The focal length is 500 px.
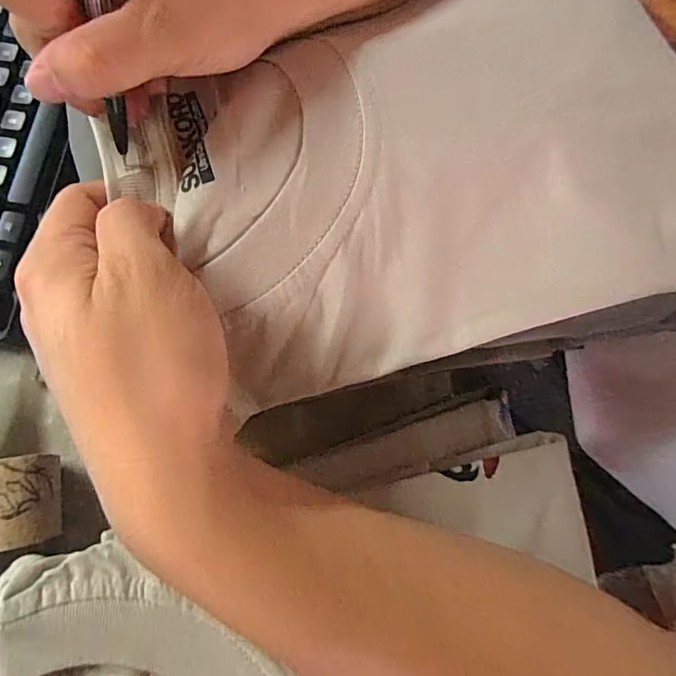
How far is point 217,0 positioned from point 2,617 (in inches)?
10.01

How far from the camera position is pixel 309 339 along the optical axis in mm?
208

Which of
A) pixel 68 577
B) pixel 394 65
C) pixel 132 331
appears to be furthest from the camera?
pixel 68 577

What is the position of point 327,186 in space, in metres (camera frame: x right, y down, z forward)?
(-0.005, -0.061, 0.193)

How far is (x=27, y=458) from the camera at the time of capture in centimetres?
23.9

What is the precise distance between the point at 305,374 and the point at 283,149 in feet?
0.305

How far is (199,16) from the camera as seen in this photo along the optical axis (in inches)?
6.19

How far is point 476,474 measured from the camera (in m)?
0.264

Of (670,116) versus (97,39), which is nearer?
(97,39)

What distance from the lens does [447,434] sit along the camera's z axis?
0.290 meters

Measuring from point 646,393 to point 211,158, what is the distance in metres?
0.318

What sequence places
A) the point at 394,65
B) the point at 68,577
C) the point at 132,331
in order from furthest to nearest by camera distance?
the point at 68,577 > the point at 394,65 > the point at 132,331

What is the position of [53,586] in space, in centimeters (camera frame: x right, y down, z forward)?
(-12.3, 10.4, 22.0)

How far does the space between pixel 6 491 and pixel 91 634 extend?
0.243ft

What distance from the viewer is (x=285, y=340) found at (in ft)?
0.677

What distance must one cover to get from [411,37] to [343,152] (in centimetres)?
6.6

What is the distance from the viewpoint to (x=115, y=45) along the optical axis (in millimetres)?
147

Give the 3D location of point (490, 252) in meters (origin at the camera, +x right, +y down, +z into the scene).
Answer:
(0.059, -0.036, 0.203)

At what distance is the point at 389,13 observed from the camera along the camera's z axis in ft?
0.763

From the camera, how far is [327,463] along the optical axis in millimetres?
269

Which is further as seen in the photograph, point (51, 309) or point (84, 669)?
point (84, 669)

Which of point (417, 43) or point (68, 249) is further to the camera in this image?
point (417, 43)
